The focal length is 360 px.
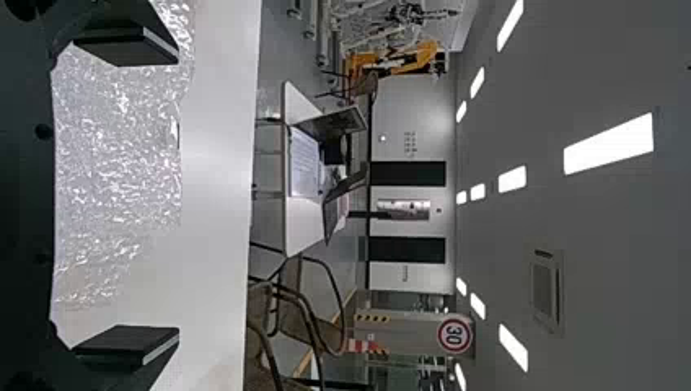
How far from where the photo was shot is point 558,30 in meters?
3.644

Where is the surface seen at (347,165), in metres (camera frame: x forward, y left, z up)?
(1.729, 0.012, 0.140)

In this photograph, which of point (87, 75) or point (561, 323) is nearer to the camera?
point (87, 75)

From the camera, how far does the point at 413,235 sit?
7646 millimetres

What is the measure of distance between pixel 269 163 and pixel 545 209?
297.0 cm

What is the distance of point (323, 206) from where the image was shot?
165.8 cm

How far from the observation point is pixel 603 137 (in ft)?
9.202

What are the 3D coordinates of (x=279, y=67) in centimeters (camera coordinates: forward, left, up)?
(305.5, 61.3, 109.6)

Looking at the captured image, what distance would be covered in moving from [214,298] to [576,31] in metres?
4.010

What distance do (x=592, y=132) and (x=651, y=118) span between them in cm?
67.0

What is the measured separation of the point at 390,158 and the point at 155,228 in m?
7.344

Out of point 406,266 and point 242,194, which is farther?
point 406,266

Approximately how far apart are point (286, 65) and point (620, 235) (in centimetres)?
302.5

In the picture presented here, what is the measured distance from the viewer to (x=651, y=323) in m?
2.237

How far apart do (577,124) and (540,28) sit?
61.27 inches

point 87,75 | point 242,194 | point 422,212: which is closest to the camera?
point 87,75

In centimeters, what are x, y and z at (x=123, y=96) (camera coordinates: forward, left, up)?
(30.9, 20.0, 8.6)

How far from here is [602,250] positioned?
2.769 metres

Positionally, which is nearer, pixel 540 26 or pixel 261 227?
pixel 261 227

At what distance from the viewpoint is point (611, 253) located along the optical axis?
264.7 centimetres

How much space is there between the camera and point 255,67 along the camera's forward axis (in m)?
0.652

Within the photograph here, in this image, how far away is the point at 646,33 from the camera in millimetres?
2416

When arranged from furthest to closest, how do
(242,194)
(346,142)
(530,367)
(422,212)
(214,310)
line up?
1. (422,212)
2. (530,367)
3. (346,142)
4. (242,194)
5. (214,310)
